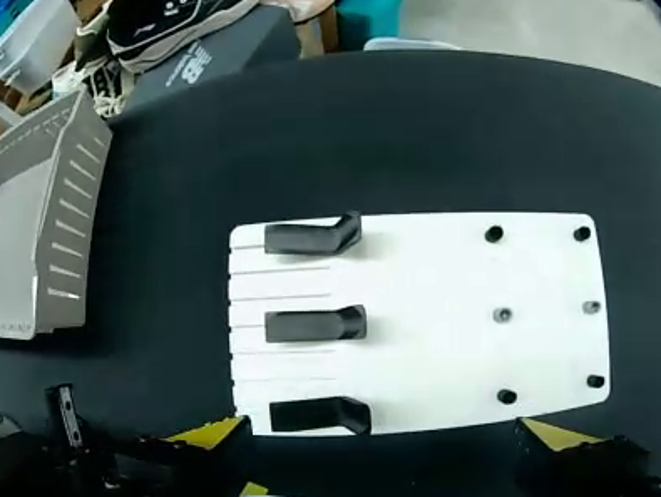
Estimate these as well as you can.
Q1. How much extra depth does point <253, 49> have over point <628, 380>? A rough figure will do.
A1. about 30 cm

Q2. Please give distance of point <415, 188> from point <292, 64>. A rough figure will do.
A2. about 18 cm

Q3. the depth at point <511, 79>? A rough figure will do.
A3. about 29 cm

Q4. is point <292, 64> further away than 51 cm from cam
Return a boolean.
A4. false

